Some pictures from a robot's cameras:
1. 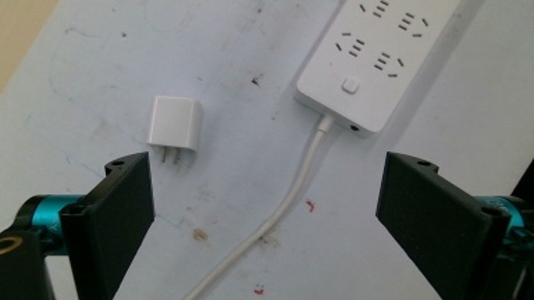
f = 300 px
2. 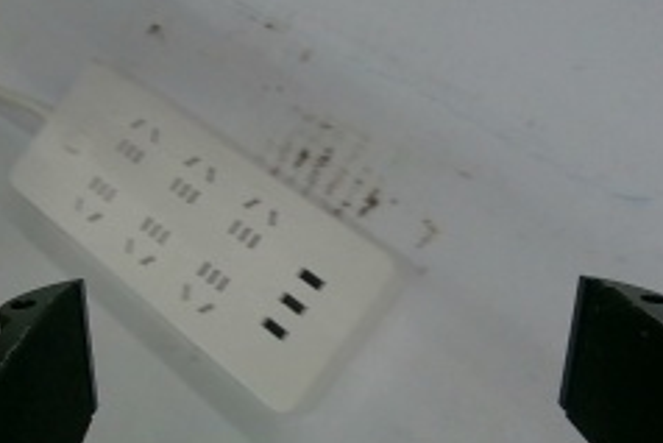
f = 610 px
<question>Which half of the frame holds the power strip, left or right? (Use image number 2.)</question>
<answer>Left.</answer>
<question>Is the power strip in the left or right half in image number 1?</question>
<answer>Right.</answer>
